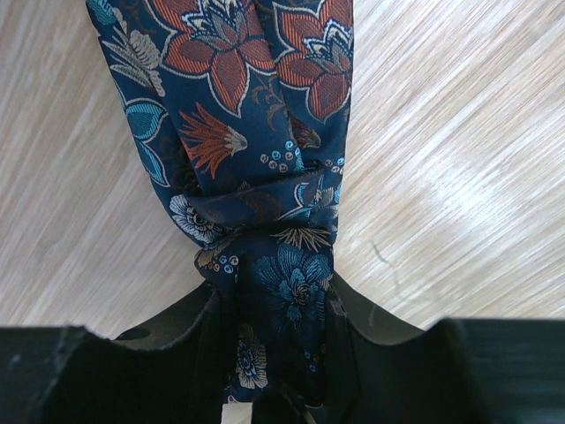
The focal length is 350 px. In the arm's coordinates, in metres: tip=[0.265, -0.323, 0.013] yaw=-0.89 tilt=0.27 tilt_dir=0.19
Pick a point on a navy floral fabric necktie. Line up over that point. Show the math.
Navy floral fabric necktie: pixel (234, 87)
Where the gripper would land: (275, 256)
Error right in the picture ≈ -0.013 m
Error up in the picture ≈ 0.076 m
Picture right, in the arm's axes = (cos(yaw), sin(yaw)) = (cos(-0.89), sin(-0.89)) = (0.629, -0.777)
Picture up, in the arm's axes = (-sin(yaw), cos(yaw)) = (0.777, 0.629)
Move = error right · picture right + error up · picture up = -0.013 · (0.629, -0.777) + 0.076 · (0.777, 0.629) = (0.051, 0.058) m
New position = tip + move = (0.265, -0.323) + (0.051, 0.058) = (0.316, -0.265) m
Distance to move = √(0.051² + 0.058²) = 0.077 m
Already lined up (within 0.02 m)? 0.077 ≥ 0.02, so no
